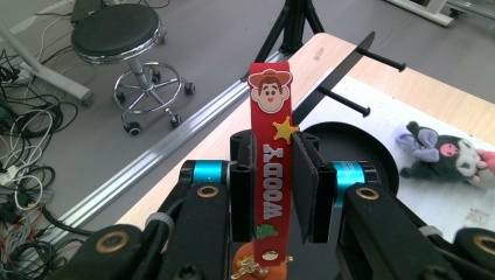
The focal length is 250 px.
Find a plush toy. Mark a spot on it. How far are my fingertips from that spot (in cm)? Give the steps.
Where the fingertips would meet: at (269, 156), depth ≈ 11.4 cm
Plush toy: at (451, 162), depth ≈ 32.8 cm
Ahead = object depth − fingertip depth = 32.8 − 11.4 = 21.4 cm
Right of the fingertips ≈ 25.6 cm
Down from the fingertips ≈ 2.2 cm
Total distance = √(ahead² + right² + down²) = √(21.4² + 25.6² + 2.2²) = 33.4 cm
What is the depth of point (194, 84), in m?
1.312
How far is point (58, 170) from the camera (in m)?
1.098
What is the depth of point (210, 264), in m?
0.049
